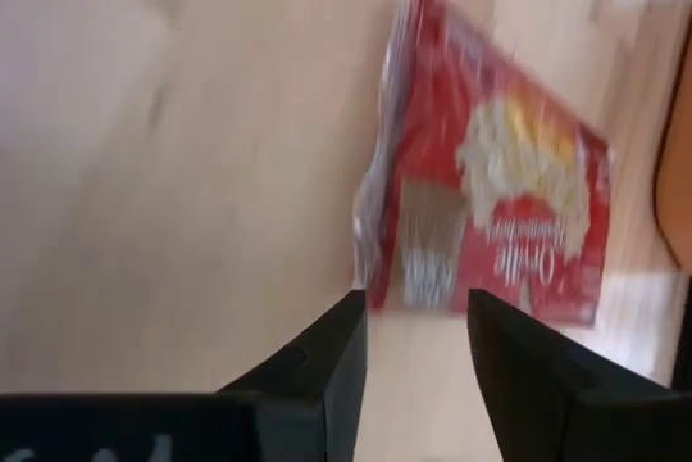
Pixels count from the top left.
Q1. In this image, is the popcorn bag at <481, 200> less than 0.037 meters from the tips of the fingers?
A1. No.

